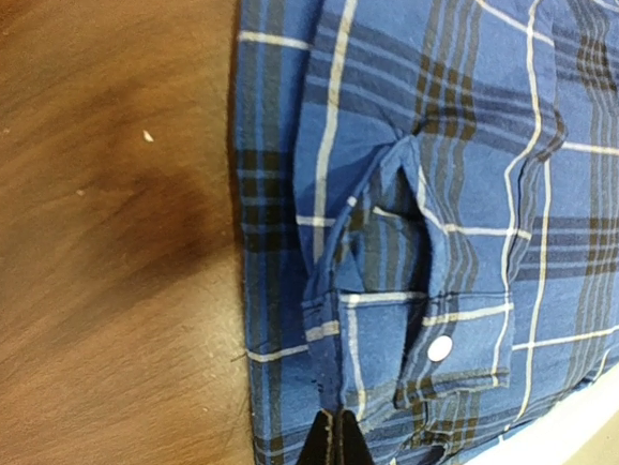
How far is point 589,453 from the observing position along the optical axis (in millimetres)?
278

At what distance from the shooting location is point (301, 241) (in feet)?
0.420

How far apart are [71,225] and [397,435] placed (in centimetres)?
18.8

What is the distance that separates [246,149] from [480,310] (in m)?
0.127

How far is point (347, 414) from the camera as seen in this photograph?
8.6cm

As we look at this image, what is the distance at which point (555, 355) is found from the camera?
187 mm

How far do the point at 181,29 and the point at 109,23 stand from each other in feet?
0.108

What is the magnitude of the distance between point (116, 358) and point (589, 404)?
0.394 metres

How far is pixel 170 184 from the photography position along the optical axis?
0.459 feet

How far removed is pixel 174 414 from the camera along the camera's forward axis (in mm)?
159

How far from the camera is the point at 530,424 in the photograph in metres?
0.211

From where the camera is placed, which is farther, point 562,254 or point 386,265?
point 562,254

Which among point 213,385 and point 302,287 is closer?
point 302,287

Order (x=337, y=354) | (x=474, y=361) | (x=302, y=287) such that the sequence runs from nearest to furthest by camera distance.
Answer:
1. (x=337, y=354)
2. (x=302, y=287)
3. (x=474, y=361)

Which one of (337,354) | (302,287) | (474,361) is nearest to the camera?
(337,354)

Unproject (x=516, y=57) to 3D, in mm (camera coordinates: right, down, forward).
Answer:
(104, -91, 148)

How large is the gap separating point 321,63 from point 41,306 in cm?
16.2

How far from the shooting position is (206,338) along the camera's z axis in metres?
0.156

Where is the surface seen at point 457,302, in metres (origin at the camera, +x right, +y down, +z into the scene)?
(0.065, 0.031, 0.147)

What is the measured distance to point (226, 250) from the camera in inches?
5.92

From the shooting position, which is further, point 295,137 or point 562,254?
point 562,254

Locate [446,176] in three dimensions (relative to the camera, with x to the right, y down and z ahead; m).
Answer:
(0.058, -0.024, 0.145)
